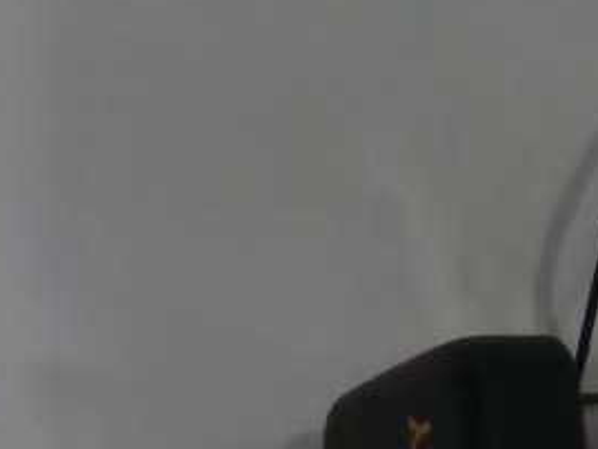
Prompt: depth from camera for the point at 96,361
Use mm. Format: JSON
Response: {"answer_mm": 280}

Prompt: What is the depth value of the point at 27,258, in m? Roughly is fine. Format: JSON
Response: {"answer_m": 0.29}

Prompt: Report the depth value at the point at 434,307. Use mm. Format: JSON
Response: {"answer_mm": 277}

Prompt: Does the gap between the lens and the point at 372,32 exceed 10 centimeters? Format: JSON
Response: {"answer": true}

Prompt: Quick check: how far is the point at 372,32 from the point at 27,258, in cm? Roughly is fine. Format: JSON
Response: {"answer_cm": 9}

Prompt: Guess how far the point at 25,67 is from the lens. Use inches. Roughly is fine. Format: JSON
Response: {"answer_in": 12}

